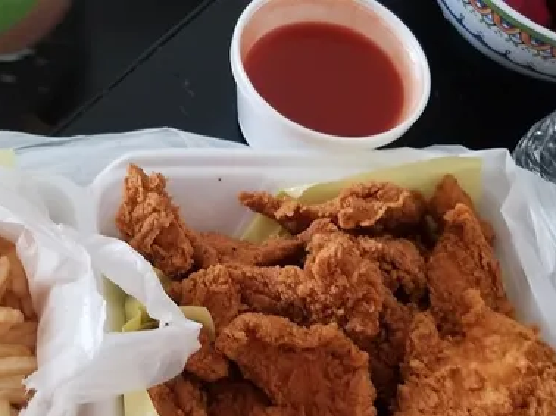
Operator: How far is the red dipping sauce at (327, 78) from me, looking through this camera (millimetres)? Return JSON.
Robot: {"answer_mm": 730}
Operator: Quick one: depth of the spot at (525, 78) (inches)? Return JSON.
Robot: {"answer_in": 31.5}
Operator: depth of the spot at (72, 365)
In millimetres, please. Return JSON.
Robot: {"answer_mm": 615}
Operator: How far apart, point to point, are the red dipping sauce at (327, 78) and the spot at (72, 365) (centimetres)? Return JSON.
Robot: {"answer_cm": 20.5}
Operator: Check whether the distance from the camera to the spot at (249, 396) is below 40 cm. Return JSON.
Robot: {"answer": false}
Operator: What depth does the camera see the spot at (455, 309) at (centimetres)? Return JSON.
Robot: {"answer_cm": 66.5}
